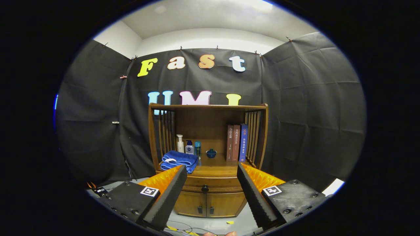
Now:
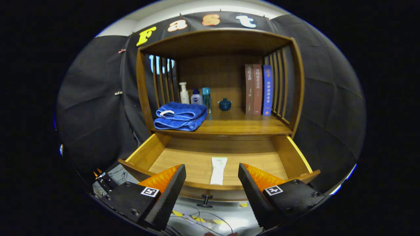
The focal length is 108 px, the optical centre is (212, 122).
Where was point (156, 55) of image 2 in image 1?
[161, 110]
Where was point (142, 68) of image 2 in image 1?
[152, 123]
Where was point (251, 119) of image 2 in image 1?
[230, 164]
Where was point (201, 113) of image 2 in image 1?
[194, 162]
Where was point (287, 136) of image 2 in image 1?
hidden
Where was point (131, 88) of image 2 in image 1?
[128, 121]
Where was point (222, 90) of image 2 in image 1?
[210, 141]
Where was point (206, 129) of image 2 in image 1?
[198, 172]
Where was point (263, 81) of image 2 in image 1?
[240, 138]
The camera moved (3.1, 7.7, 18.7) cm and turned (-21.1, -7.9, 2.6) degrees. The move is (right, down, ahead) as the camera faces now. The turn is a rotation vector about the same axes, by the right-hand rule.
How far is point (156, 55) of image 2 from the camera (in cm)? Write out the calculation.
Match in image 1: (161, 110)
Lens distortion: too large to triangulate
Estimated depth ~ 33.7 cm
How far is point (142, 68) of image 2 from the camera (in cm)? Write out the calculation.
Match in image 1: (152, 123)
Lens distortion: too large to triangulate
Estimated depth ~ 28.1 cm
